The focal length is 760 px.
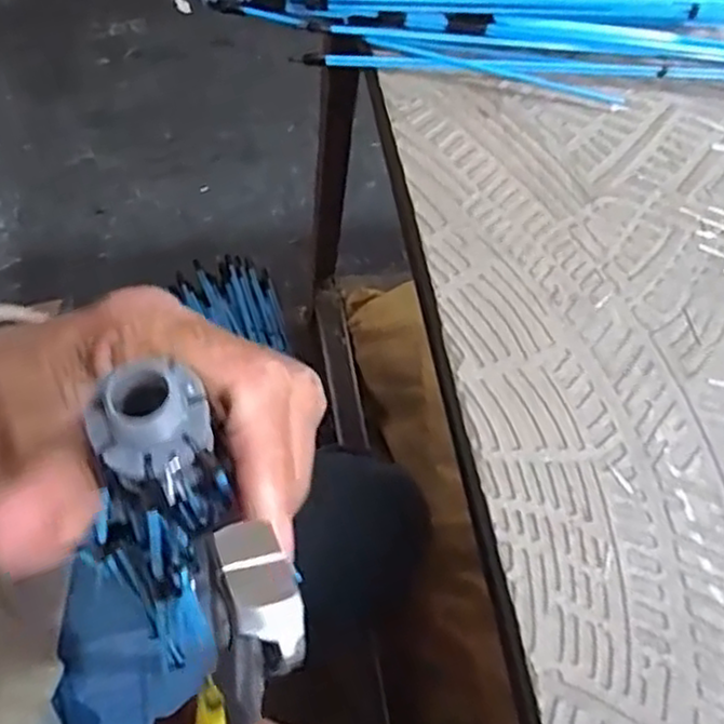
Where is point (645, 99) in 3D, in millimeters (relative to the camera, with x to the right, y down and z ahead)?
(148, -139, 395)

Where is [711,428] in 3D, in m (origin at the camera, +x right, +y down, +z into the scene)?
(0.147, 0.026, 0.339)

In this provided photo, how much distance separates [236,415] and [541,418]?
7.45 inches

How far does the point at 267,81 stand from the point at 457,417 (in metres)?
1.067

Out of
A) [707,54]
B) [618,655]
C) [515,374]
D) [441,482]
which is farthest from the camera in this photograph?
[441,482]

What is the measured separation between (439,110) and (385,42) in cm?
4.5

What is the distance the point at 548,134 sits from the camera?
1.253ft

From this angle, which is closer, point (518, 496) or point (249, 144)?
point (518, 496)

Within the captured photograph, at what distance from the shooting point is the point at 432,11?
14.58 inches

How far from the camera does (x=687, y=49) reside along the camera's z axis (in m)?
0.392

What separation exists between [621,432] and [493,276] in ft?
0.282

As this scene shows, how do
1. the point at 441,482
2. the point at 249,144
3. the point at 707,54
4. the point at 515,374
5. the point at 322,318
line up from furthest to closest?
the point at 249,144
the point at 322,318
the point at 441,482
the point at 707,54
the point at 515,374

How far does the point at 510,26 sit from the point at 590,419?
0.658 ft

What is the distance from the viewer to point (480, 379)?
1.098ft

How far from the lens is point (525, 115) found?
385 millimetres

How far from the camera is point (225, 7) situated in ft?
1.201

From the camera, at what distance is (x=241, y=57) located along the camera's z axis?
4.143 feet

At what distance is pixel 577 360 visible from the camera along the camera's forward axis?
1.126ft

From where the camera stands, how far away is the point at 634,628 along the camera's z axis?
0.309 metres

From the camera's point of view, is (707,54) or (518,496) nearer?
(518,496)

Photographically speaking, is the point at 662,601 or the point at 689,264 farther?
the point at 689,264

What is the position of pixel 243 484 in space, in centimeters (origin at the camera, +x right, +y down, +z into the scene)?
(-2.7, 2.7, 17.5)

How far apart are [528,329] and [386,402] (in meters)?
0.629
